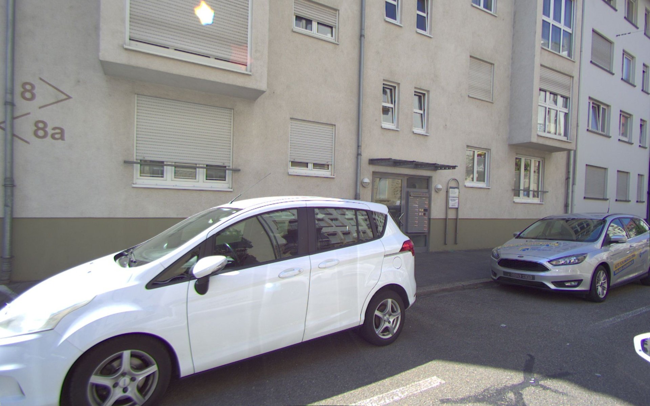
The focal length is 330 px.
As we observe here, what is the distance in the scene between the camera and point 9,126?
5.44 m

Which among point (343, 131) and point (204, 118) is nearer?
point (204, 118)

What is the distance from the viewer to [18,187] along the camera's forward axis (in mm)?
5508

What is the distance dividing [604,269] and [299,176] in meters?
6.09

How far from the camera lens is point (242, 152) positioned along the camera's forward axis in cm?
729

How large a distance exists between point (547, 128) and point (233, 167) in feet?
37.2

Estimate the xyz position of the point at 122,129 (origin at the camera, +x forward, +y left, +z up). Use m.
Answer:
(6.16, 3.80, 1.34)

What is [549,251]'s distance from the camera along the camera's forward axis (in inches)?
224

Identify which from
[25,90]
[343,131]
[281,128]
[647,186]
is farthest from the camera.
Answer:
[647,186]

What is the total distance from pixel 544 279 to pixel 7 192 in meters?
8.94

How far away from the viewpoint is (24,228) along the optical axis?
5.57 meters

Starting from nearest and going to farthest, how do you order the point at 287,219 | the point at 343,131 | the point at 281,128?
the point at 287,219, the point at 281,128, the point at 343,131

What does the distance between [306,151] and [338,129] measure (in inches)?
42.4

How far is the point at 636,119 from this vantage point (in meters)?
17.9

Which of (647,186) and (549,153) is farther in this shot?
(647,186)

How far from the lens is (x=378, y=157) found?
8.53 meters

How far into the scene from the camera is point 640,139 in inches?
712

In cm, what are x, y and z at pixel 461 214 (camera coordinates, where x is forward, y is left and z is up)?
(1073, -432, -27)

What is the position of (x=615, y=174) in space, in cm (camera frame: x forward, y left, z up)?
(1671, -1446, 149)

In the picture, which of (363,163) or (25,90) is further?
(363,163)

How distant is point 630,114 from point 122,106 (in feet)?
73.7

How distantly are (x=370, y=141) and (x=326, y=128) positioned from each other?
1302mm

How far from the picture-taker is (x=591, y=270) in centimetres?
553
